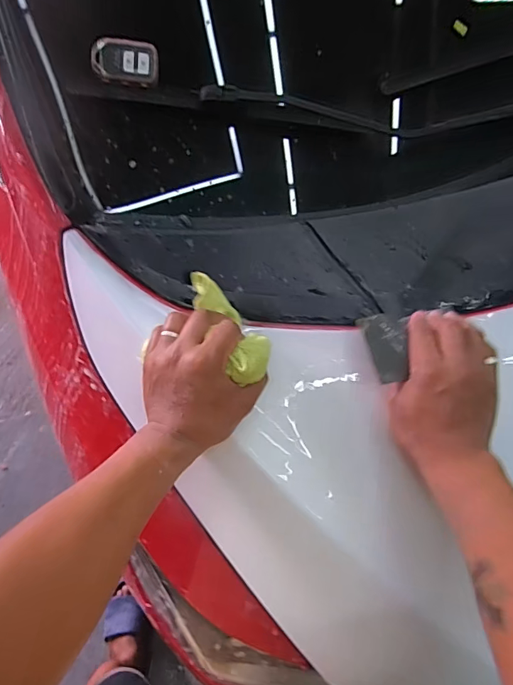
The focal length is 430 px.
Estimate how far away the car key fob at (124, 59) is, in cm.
47.7
